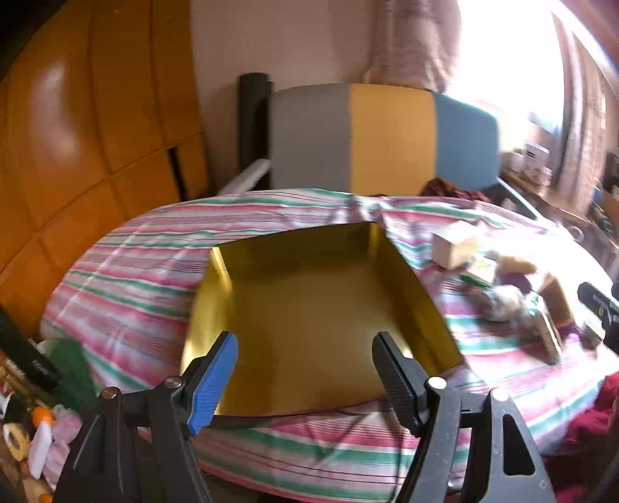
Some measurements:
| pixel [268, 441]/pixel [355, 238] closer to camera | pixel [268, 441] |
| pixel [271, 449]/pixel [358, 218] closer to camera | pixel [271, 449] |
| pixel [416, 440]/pixel [490, 303] closer to camera | pixel [416, 440] |
